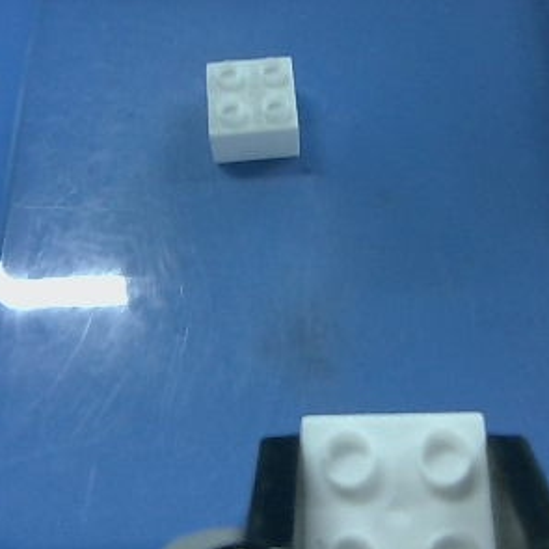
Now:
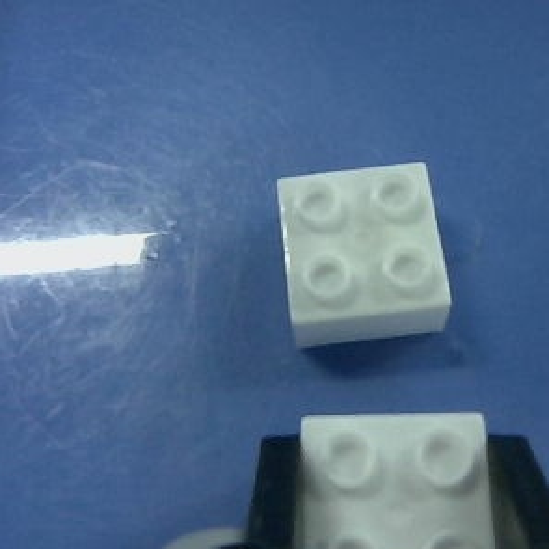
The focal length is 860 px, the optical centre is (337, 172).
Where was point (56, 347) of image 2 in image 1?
[75, 158]
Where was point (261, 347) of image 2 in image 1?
[194, 161]
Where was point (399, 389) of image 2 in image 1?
[272, 184]
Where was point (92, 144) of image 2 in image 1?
[100, 53]
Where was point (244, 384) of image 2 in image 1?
[183, 179]
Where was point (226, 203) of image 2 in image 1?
[179, 87]
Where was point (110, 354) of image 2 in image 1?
[107, 163]
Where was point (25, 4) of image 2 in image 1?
out of view
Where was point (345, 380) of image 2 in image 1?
[241, 179]
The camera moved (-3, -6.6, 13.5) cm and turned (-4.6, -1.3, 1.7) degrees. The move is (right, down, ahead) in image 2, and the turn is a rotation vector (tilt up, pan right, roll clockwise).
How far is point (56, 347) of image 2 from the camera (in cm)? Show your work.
Match in image 1: (75, 158)
Lens distortion: small
With the camera's turn undone = (75, 158) rotated by (4.6, 1.3, -1.7) degrees = (94, 97)
Parallax in y = 97 − 347 = -250 px
Pixels from centre = 97 − 172 = -75 px
Depth = (focal length × move down − pixels from centre × move ahead) ÷ parallax = (860 × (-6.6) − (-75) × 13.5) ÷ (-250) = (-5676 − (-1012.5)) ÷ (-250) = -4663.5 ÷ (-250) = 18.7 cm
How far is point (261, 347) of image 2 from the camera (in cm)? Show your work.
Match in image 1: (194, 161)
Lens distortion: small
With the camera's turn undone = (194, 161) rotated by (4.6, 1.3, -1.7) degrees = (212, 96)
Parallax in y = 96 − 347 = -251 px
Pixels from centre = 96 − 172 = -76 px
Depth = (focal length × move down − pixels from centre × move ahead) ÷ parallax = (860 × (-6.6) − (-76) × 13.5) ÷ (-251) = (-5676 − (-1026)) ÷ (-251) = -4650 ÷ (-251) = 18.5 cm
